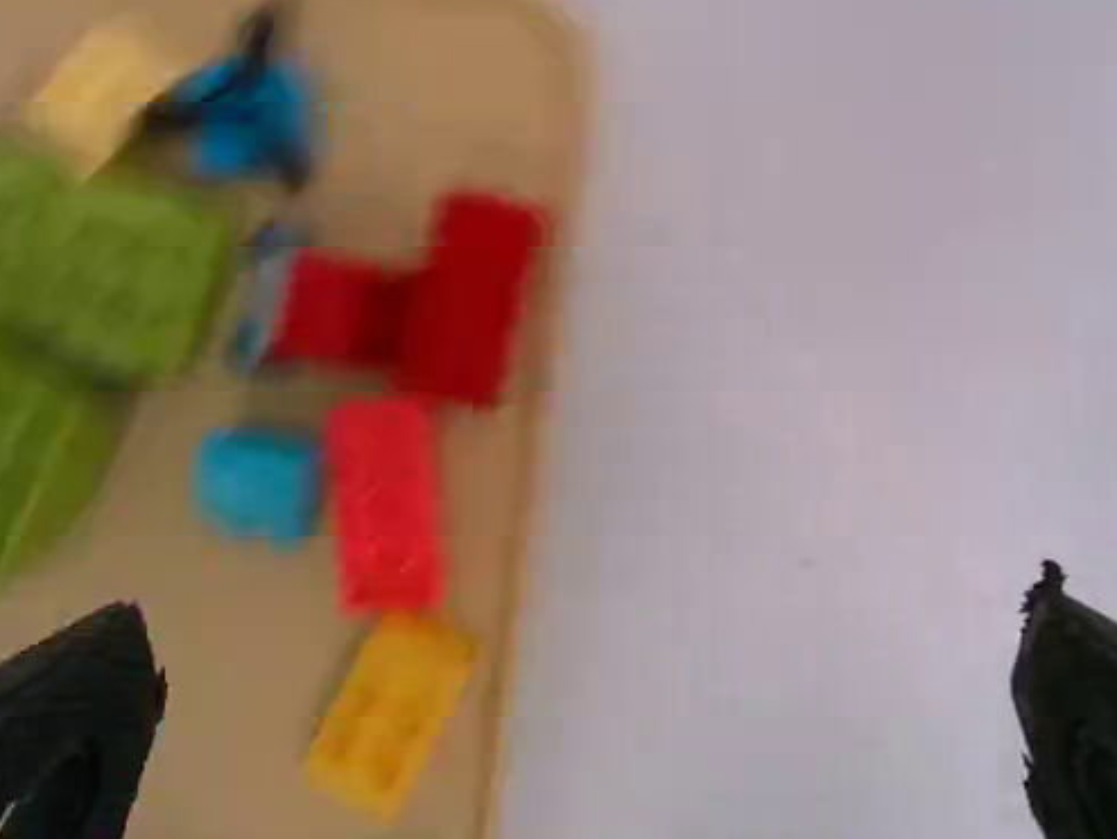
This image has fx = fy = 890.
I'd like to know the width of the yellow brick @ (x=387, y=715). I'd estimate 1.3 in.
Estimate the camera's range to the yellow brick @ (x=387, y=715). I'd estimate 10.3 in.
